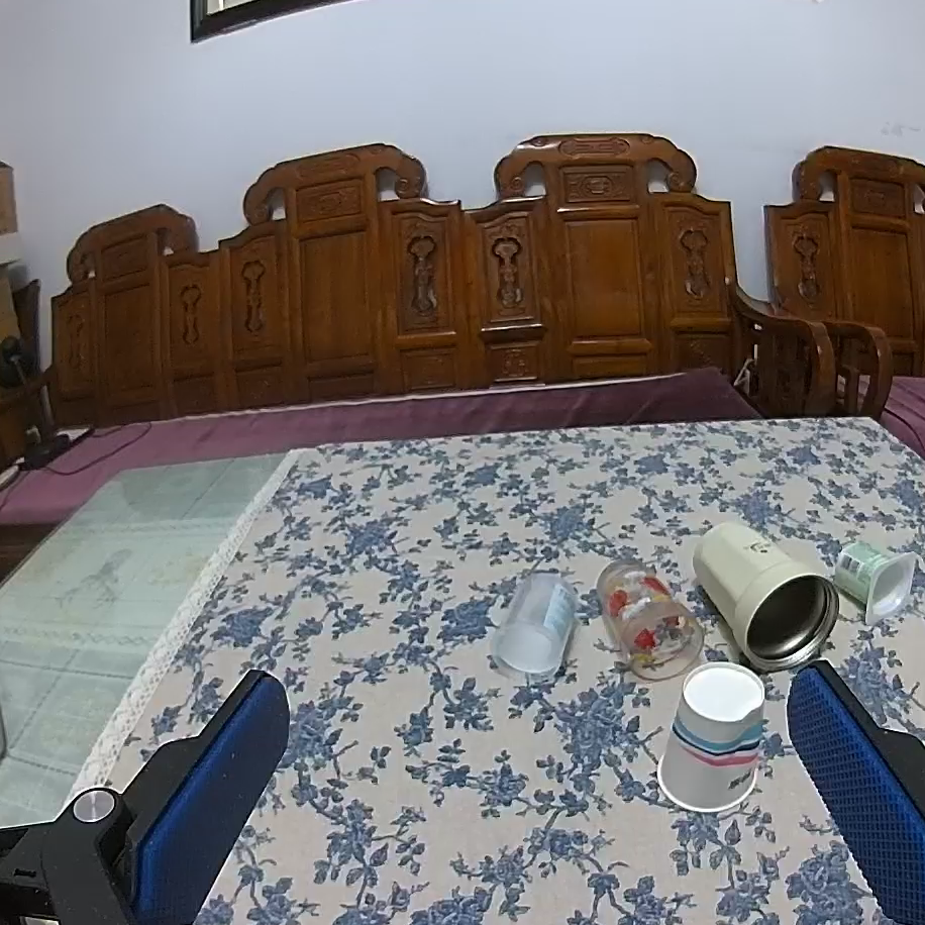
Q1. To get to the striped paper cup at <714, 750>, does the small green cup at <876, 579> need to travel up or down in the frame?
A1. down

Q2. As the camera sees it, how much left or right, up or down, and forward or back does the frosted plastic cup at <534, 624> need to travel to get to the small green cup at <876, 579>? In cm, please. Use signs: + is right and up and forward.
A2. 31.0, 2.5, 2.4

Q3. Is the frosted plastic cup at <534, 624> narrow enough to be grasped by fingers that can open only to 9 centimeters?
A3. yes

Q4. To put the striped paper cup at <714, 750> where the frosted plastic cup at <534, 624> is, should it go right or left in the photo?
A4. left

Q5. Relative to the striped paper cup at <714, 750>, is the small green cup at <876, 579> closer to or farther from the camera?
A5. farther

